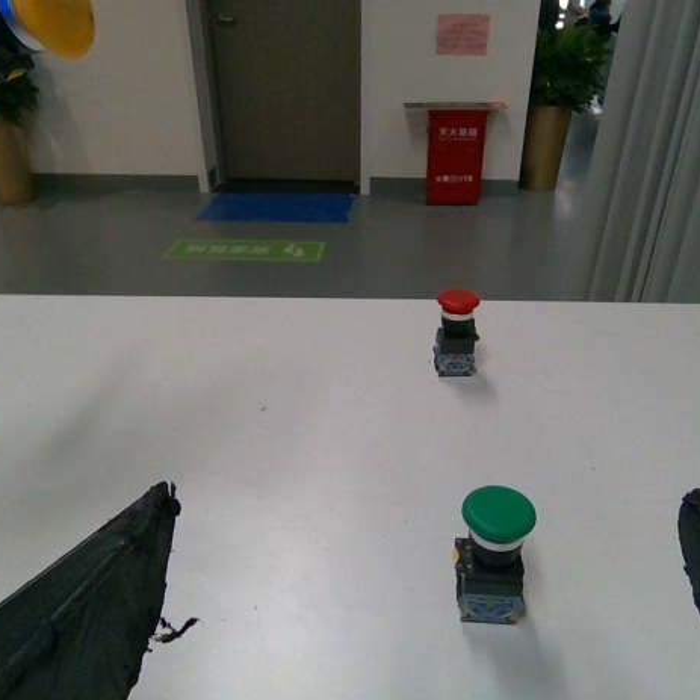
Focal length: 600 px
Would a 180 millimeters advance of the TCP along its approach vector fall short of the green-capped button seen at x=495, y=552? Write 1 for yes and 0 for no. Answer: 0
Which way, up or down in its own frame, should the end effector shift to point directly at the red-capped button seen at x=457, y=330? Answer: down
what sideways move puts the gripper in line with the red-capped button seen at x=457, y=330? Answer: right by 71 millimeters
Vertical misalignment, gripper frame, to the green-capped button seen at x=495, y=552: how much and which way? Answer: down by 160 millimeters
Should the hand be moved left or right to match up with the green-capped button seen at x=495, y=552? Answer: right
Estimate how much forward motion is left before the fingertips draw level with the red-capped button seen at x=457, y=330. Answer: 410 millimeters
